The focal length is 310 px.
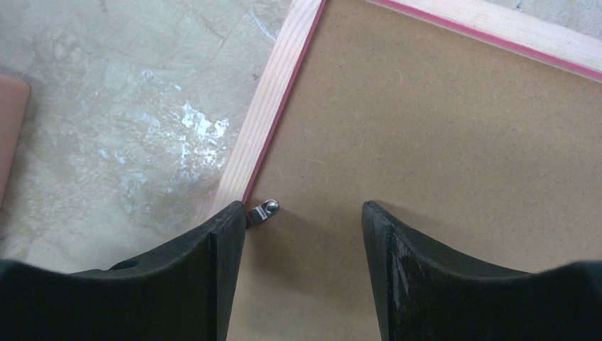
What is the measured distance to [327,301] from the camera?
6.26 inches

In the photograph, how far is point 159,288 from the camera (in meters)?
0.06

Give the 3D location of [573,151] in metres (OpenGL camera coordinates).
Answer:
(0.131, 0.012, -0.150)

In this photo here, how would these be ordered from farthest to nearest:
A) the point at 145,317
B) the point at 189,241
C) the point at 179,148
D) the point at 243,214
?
the point at 179,148 > the point at 243,214 > the point at 189,241 > the point at 145,317

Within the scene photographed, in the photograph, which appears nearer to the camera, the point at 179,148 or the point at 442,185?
the point at 442,185

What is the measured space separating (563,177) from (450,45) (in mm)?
86

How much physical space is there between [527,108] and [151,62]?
0.20 meters

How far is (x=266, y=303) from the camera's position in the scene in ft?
0.53

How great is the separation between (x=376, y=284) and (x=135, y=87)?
6.66 inches

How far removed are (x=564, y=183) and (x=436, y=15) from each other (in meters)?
0.10

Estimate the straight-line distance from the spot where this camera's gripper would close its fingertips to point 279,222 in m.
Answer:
0.02

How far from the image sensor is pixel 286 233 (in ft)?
0.53

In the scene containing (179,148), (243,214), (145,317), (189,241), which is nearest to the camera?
(145,317)

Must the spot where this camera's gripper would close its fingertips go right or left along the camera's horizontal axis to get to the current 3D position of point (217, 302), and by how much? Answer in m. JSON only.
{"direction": "left", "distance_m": 0.027}

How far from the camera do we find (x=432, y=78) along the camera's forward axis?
156 millimetres

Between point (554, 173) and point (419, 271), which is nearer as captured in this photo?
point (419, 271)

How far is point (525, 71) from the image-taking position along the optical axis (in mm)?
151

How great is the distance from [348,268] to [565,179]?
11.6 cm

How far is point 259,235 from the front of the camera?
161mm

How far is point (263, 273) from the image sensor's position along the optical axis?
0.16 meters

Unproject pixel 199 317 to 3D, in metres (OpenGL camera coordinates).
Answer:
(-0.029, -0.039, -0.084)

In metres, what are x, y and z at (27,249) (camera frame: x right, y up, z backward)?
(-0.171, -0.045, -0.187)

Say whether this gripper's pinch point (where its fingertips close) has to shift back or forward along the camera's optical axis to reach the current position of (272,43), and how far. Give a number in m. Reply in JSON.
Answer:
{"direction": "forward", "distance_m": 0.020}

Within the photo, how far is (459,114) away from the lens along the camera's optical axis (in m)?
0.15

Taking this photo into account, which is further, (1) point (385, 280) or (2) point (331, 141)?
(2) point (331, 141)

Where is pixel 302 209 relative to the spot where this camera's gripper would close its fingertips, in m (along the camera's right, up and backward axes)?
(0.000, -0.002, -0.010)

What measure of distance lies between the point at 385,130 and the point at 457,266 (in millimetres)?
97
